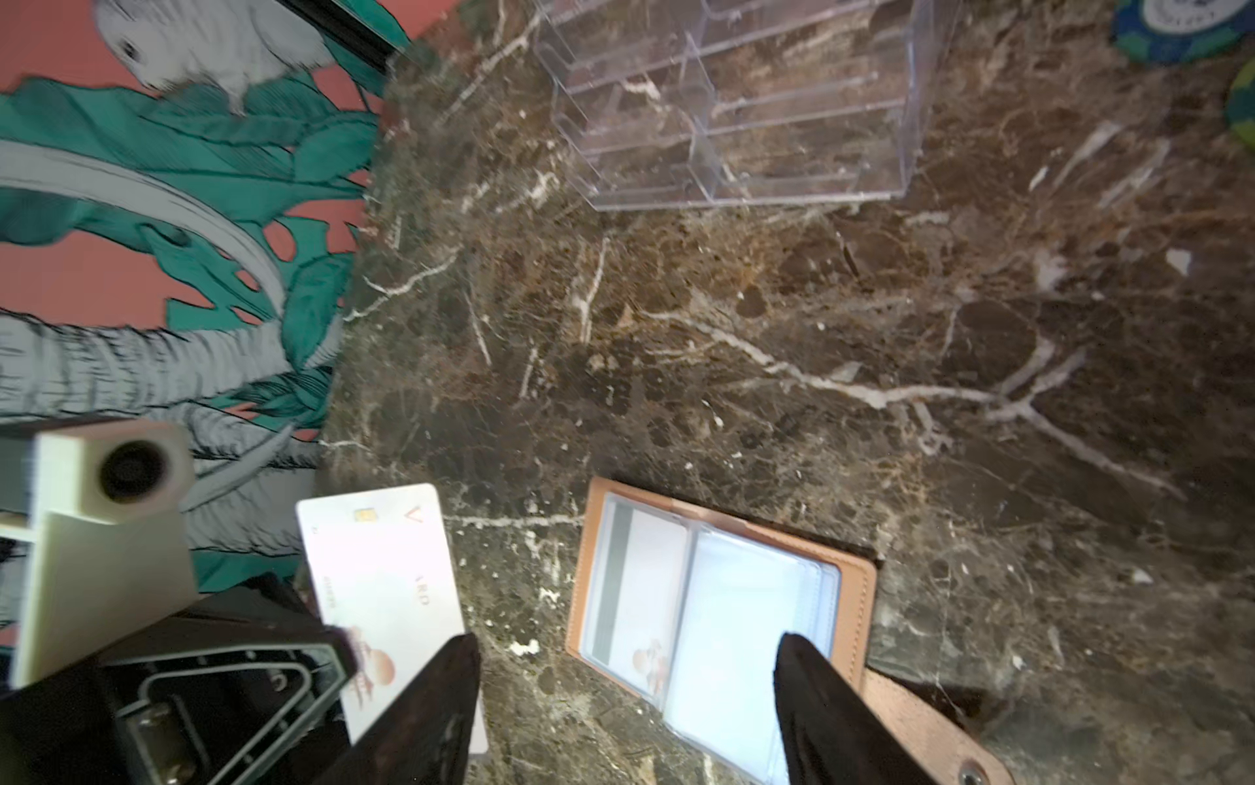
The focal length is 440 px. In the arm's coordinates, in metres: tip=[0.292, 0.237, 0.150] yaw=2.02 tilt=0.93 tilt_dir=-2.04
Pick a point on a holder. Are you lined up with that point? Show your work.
Holder: pixel (746, 613)
Spot straight below the gripper: (803, 583)
Error right in the image ≈ -0.027 m
Error up in the image ≈ -0.015 m
Image right, in the arm's axes = (cos(yaw), sin(yaw)) = (cos(2.02), sin(2.02)) = (-0.434, 0.901)
Image up, in the arm's axes = (-sin(yaw), cos(yaw)) = (-0.901, -0.434)
Move = error right × image right + error up × image up = -0.027 × (-0.434, 0.901) + (-0.015) × (-0.901, -0.434) = (0.025, -0.018) m
New position = tip + move = (0.292, 0.237) + (0.025, -0.018) = (0.317, 0.219) m
Length of the move = √(0.025² + (-0.018)²) = 0.031 m
Lined up (within 0.02 m)? 0.031 ≥ 0.02, so no
